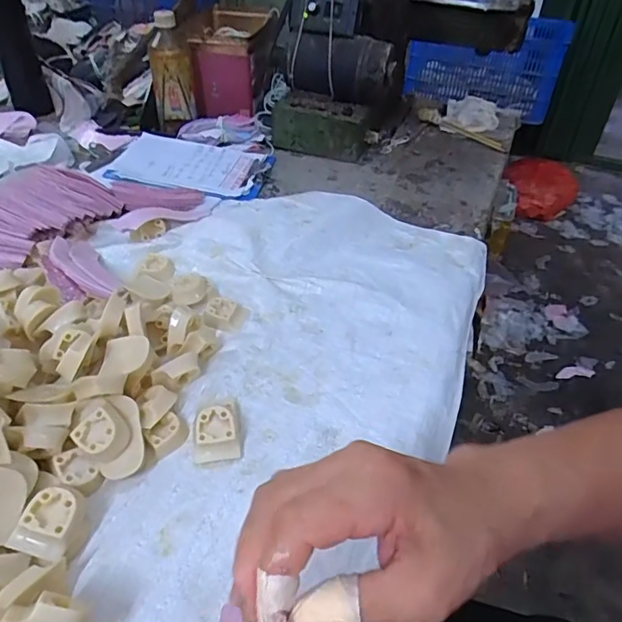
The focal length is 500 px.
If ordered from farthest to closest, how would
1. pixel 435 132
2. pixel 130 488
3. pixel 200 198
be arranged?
pixel 435 132 → pixel 200 198 → pixel 130 488

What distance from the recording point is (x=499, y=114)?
94.2 centimetres

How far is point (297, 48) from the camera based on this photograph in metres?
0.771

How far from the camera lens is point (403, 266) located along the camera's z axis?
602 mm

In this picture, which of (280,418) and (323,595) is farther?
(280,418)

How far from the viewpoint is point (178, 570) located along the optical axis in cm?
34.9

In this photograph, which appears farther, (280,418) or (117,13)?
(117,13)

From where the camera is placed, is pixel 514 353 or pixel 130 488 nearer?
pixel 130 488

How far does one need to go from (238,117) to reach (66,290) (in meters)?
0.463

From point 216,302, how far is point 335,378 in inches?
6.05

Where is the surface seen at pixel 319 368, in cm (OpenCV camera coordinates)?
(0.8, 5.6, 48.7)

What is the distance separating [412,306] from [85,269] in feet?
1.145

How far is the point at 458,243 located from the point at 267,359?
30.2 cm

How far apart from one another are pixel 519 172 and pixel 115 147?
160.4cm

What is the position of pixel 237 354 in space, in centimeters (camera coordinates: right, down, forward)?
(-7.1, 4.2, 49.1)

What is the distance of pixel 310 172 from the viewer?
30.96 inches

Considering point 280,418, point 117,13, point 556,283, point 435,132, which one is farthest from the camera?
point 117,13

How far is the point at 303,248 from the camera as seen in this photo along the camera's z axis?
61.0cm

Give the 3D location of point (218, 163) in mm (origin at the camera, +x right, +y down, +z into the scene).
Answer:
(-142, -225, 772)

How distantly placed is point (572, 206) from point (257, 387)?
6.546 ft

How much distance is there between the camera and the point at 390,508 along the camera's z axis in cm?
20.3

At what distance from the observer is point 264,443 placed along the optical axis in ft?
1.401

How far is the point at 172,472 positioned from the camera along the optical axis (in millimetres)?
403
